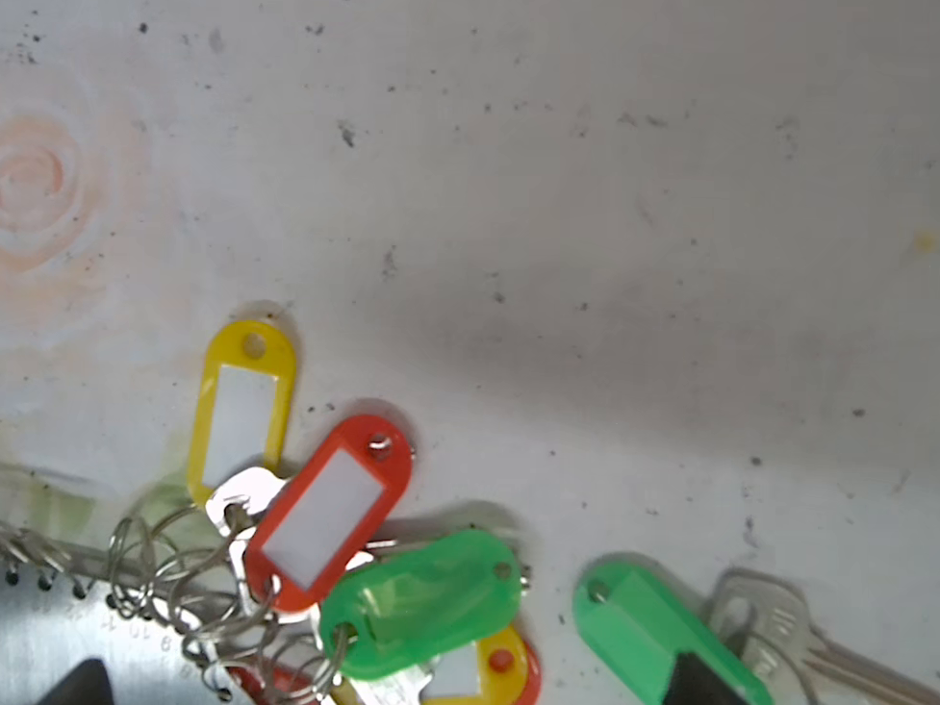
With the green-tagged key at x=640, y=630 as the fixed target, is the yellow tag at x=248, y=377 moved down or up in the image?

down

Which way across the photo must the silver key at x=781, y=625 be dragged so that it reaches the red tag at x=332, y=505? Answer right or left.

left

is the claw on the right of the green-tagged key at x=640, y=630? Write 1 for yes and 0 for no.

0

Could you check whether the gripper is right or left of the yellow tag at x=248, y=377 in this image?

right

Toward the silver key at x=781, y=625 in the image: is the yellow tag at x=248, y=377 moved up or down?

down

If the robot picked up the red tag at x=332, y=505 and carried it over to the green-tagged key at x=640, y=630, would it move up or down in the image?

down

